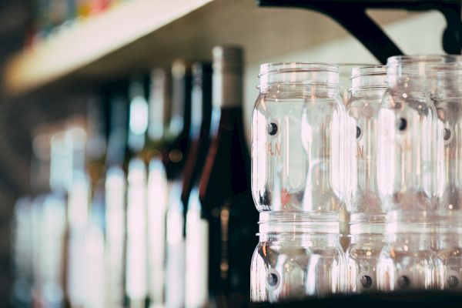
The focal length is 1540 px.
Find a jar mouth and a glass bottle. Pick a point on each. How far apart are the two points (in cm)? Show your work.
Jar mouth: pixel (299, 222), depth ≈ 128.2 cm
Glass bottle: pixel (227, 186), depth ≈ 170.6 cm
Gap in the image plane ≈ 6.4 cm
Depth gap = 170.6 - 128.2 = 42.4 cm
Straight-line distance = √(gap in the image plane² + depth gap²) = √(6.4² + 42.4²) = 42.9 cm
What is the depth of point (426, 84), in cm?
122.5
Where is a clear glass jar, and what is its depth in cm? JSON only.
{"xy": [406, 138], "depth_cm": 121.0}
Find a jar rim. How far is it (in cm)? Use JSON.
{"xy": [296, 67], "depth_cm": 132.0}
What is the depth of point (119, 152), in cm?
223.8
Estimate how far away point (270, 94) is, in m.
1.329
